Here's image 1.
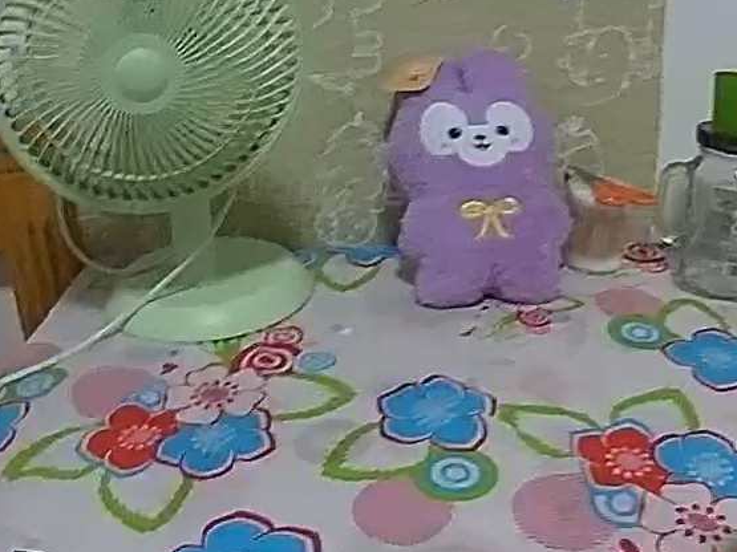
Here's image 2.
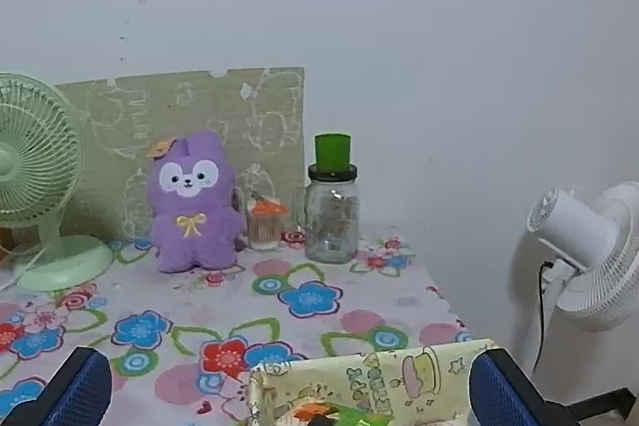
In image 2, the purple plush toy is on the left.
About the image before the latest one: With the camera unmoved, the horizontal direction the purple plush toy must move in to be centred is left.
